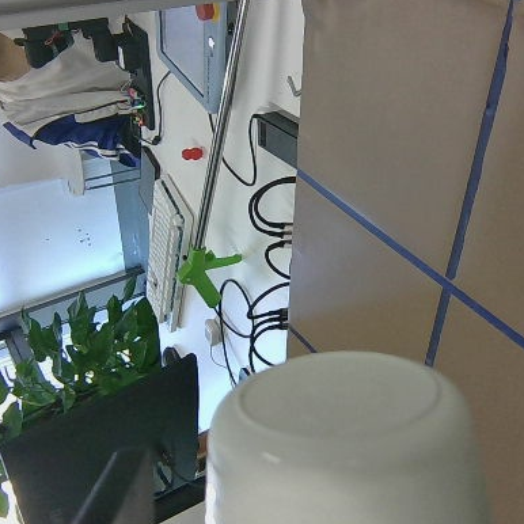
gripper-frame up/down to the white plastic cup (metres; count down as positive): -0.022
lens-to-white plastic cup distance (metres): 0.118
